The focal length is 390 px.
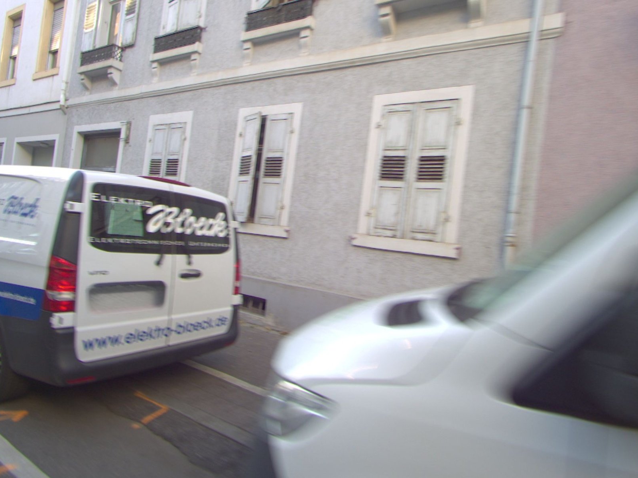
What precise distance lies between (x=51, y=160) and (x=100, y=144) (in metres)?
2.64

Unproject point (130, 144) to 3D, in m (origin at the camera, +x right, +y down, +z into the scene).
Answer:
(-4.08, -1.96, 8.74)

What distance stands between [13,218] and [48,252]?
27.7 inches

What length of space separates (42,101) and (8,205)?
9984 mm

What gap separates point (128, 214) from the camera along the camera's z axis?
3.15 m

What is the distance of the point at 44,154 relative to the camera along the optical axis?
38.7 feet

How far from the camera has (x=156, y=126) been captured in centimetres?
827

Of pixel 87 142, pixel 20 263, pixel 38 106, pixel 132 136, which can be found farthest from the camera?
pixel 38 106

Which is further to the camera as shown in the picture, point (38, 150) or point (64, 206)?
point (38, 150)

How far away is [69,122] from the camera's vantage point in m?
10.2

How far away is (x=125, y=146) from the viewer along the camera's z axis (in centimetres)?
884

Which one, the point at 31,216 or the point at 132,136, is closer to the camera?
the point at 31,216

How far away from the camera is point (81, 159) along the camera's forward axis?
10.2 meters

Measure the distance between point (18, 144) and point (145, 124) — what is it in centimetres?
606

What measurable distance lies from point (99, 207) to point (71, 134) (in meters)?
8.87

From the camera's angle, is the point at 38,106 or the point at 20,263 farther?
the point at 38,106

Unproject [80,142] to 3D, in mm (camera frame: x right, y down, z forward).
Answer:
(-5975, -2331, 10140)

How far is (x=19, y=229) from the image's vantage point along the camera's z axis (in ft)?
10.0

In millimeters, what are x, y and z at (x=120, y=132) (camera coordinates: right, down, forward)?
(-4389, -2256, 8923)

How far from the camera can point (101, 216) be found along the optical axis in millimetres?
2897

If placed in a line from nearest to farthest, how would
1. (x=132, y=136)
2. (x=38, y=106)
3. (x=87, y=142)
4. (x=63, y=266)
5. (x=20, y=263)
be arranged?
(x=63, y=266) < (x=20, y=263) < (x=132, y=136) < (x=87, y=142) < (x=38, y=106)

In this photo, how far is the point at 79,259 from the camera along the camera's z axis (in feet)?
9.22

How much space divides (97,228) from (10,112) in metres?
12.4
